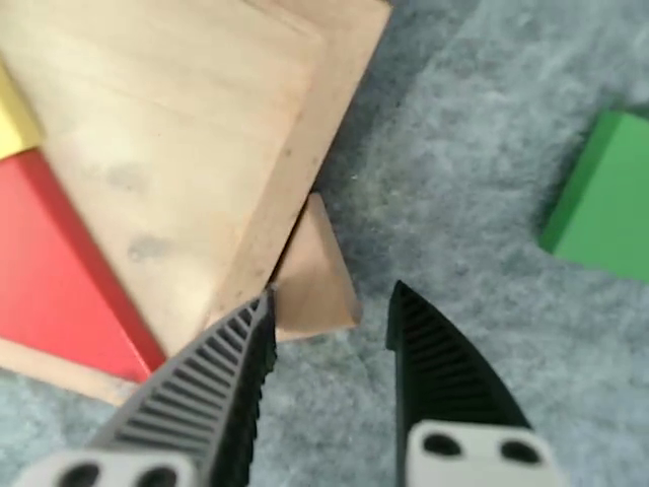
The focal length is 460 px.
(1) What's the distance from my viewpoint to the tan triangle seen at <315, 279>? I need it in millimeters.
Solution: It's about 113mm away.
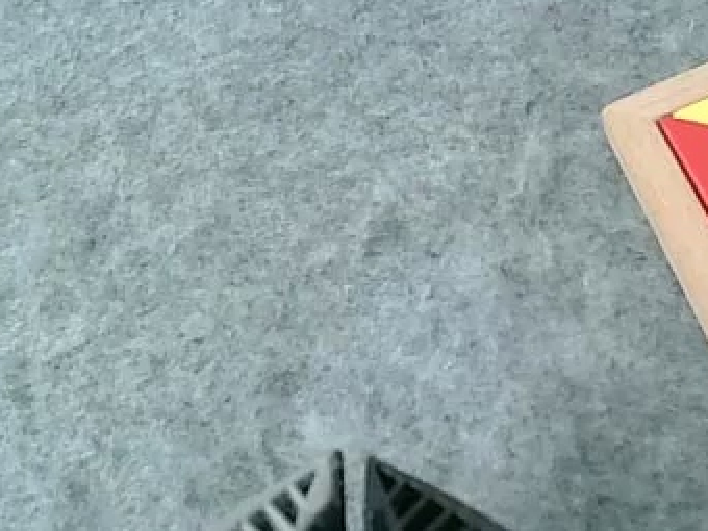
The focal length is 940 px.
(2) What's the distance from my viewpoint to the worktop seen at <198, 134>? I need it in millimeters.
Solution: It's about 273mm away.
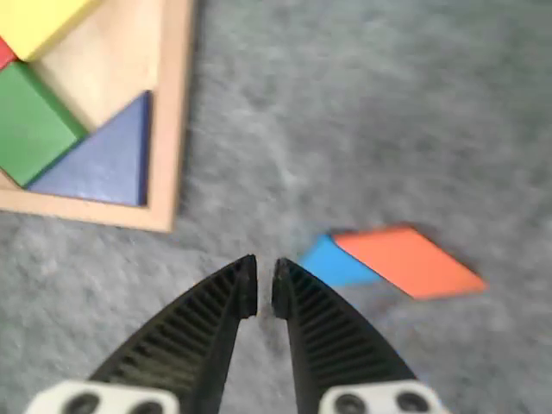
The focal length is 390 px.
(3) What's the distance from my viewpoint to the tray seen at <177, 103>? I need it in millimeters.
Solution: It's about 152mm away.
